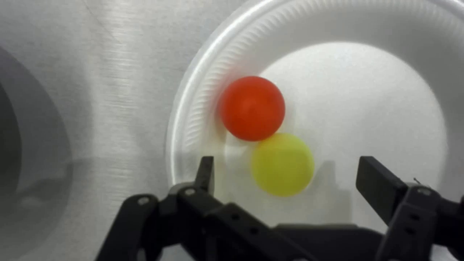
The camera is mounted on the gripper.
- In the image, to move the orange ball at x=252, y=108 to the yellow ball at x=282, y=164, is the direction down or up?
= down
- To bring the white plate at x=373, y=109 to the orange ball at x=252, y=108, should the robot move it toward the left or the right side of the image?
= left
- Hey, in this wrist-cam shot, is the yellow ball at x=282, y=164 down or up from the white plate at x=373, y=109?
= down
